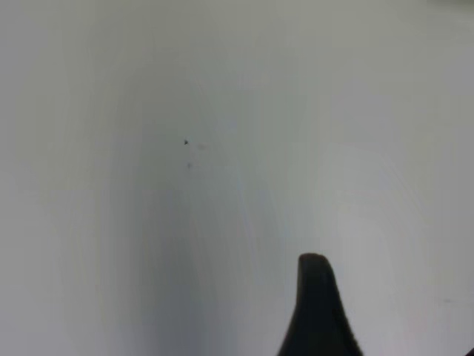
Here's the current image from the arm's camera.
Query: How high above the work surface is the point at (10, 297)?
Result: 0.0 centimetres.
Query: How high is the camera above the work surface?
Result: 41.2 centimetres.
